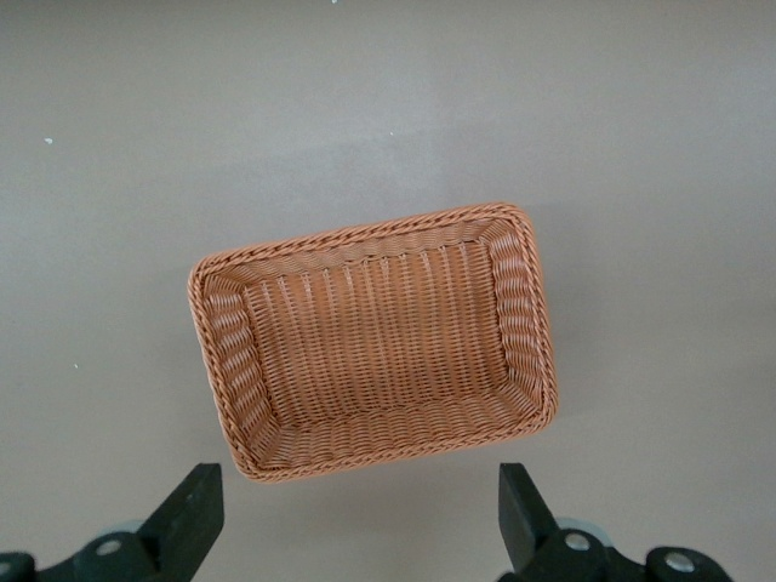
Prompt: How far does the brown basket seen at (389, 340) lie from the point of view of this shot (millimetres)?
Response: 496

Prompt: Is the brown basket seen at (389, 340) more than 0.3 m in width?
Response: No.

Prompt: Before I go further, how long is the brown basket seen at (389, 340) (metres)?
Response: 0.320

